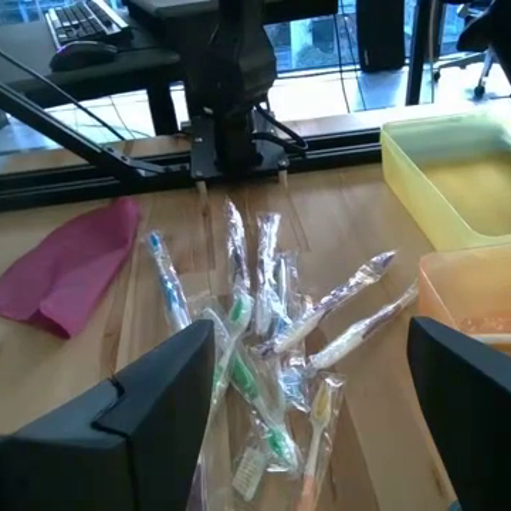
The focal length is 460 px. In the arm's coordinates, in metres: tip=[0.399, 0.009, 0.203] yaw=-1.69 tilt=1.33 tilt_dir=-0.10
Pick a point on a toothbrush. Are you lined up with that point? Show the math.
Toothbrush: pixel (321, 412)
Spot straight below the gripper: below the picture
Error right in the picture: about 0.001 m
Error up in the picture: about 0.117 m
Picture right, in the arm's axes = (cos(yaw), sin(yaw)) = (cos(-1.69), sin(-1.69)) = (-0.119, -0.993)
Picture up, in the arm's axes = (-sin(yaw), cos(yaw)) = (0.993, -0.119)
Move = error right * picture right + error up * picture up = 0.001 * (-0.119, -0.993) + 0.117 * (0.993, -0.119) = (0.116, -0.015) m
Goal = tip + move = (0.399, 0.009) + (0.116, -0.015) = (0.515, -0.006) m
Length of the move = sqrt(0.116^2 + (-0.015)^2) = 0.117 m
Lined up (within 0.02 m)? 0.117 >= 0.02, so no
